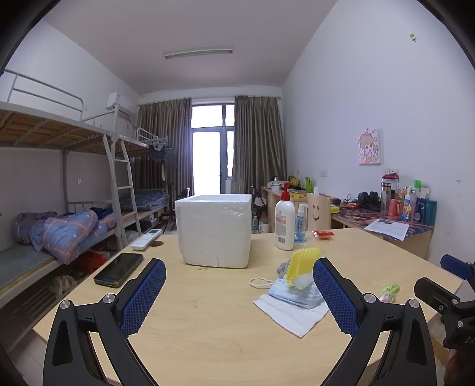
Which side of the black phone @ column 119, row 269 is the white foam box @ column 214, row 230 on in the image, left or right?
right

For the white foam box @ column 214, row 230, the stationary target, which direction must the blue spray bottle @ column 299, row 223 be moved horizontally in the image?
left

To bring the red packet @ column 323, row 234 to the white foam box @ column 214, row 230, should the robot move it toward the left or the right side of the image?
left

Which side of the image would the red packet @ column 323, row 234 move toward on its way to the white remote @ column 147, row 238, the left or the right?
left

which direction does the lotion bottle @ column 284, row 221 need to be dragged to reach the black phone @ column 119, row 269, right or left?
left

Depth from the camera, the white remote @ column 147, row 238 as reference: is the black phone @ column 119, row 269 farther or closer?
closer

In comparison to the black phone @ column 119, row 269, how is the red packet @ column 323, row 234 placed relative to the camera: farther or closer?
farther

